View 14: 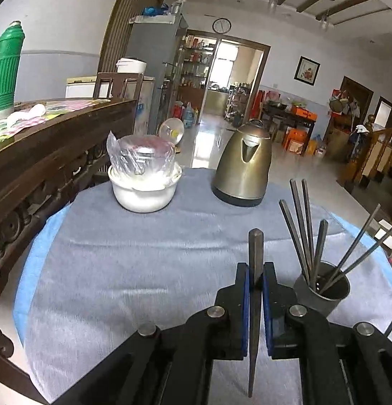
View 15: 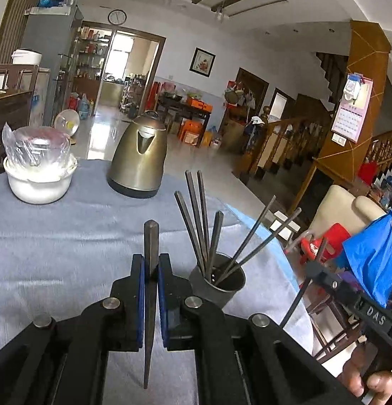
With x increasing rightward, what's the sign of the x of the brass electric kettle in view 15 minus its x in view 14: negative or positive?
negative

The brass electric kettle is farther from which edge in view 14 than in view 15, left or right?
left

